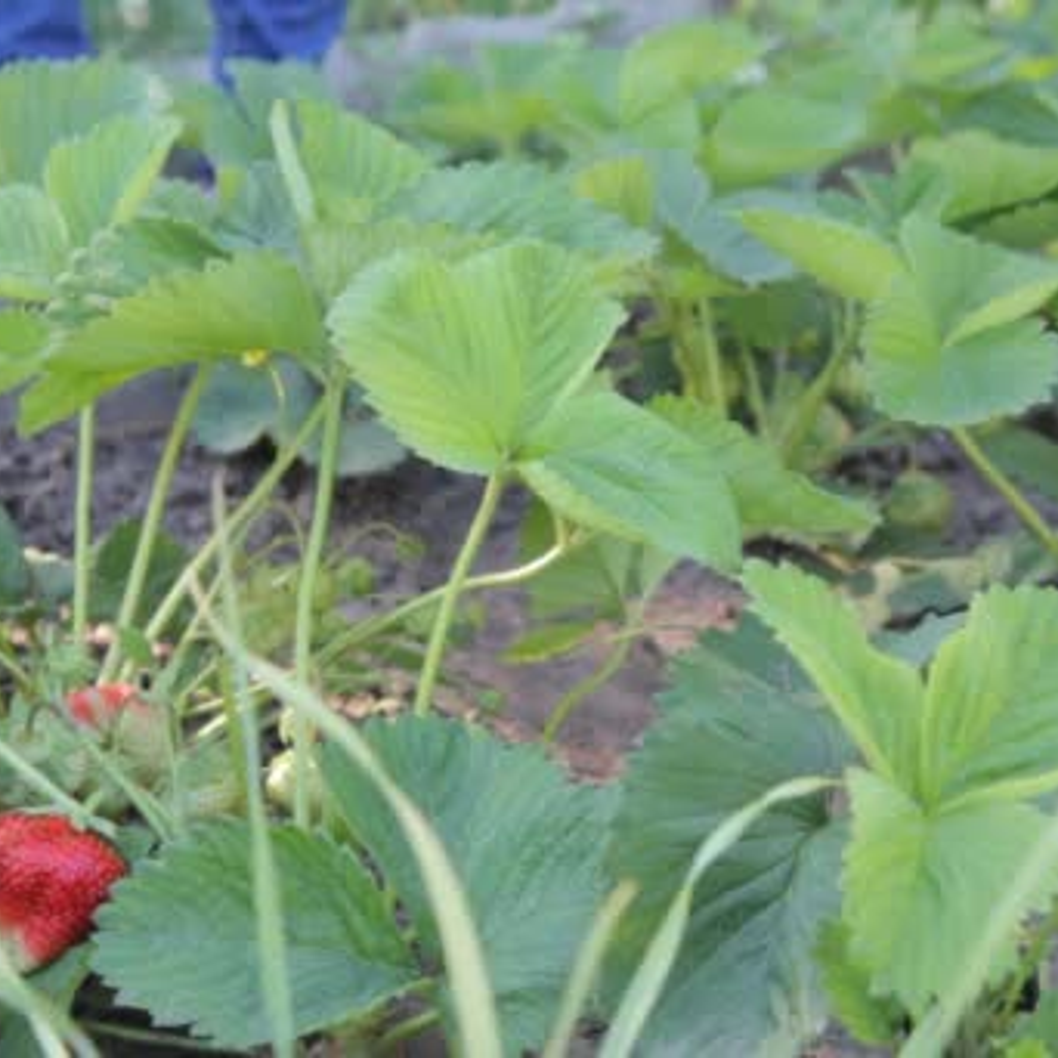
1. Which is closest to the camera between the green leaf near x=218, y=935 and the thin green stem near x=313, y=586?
The green leaf.
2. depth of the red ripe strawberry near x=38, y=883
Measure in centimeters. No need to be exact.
70 centimetres.
